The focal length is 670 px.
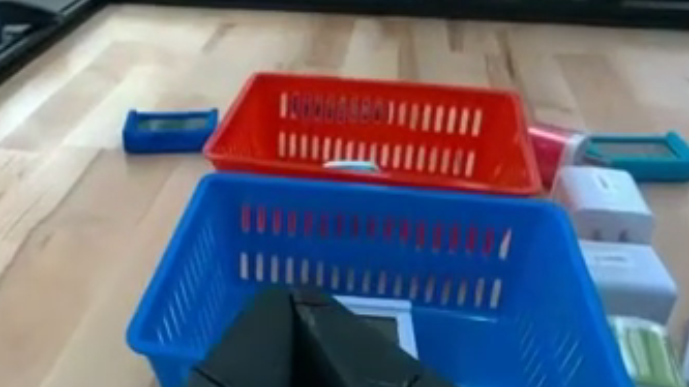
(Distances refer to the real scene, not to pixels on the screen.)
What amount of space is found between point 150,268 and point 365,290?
10.8 cm

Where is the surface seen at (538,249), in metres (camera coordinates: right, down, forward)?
(0.078, 0.023, 0.296)

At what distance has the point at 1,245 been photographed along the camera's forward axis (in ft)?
1.097

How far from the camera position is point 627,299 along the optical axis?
31.1cm

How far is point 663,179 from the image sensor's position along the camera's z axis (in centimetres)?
43.4

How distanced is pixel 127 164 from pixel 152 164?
16 millimetres

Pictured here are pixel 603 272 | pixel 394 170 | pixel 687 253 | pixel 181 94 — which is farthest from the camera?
pixel 181 94

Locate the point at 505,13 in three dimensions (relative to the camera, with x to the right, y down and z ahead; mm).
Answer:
(154, -177, 695)

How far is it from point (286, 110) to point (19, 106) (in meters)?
0.224

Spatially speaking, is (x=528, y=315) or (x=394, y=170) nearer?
(x=528, y=315)

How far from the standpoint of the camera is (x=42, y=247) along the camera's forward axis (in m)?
0.336

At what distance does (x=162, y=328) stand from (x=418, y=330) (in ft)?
0.401

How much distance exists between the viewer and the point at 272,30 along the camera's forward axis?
0.651 meters

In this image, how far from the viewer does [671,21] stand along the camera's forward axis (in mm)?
686

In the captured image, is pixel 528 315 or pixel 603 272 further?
pixel 603 272

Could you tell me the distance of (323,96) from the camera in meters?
0.399

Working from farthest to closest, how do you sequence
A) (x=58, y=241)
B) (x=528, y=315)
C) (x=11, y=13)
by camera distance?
(x=11, y=13) → (x=58, y=241) → (x=528, y=315)

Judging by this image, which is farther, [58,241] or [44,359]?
[58,241]

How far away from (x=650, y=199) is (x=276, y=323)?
37.9 cm

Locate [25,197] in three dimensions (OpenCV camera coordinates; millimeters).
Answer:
(-189, 2, 373)

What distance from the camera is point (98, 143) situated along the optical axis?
0.437 m

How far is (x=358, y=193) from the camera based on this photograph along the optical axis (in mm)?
297

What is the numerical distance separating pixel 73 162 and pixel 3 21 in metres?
0.255
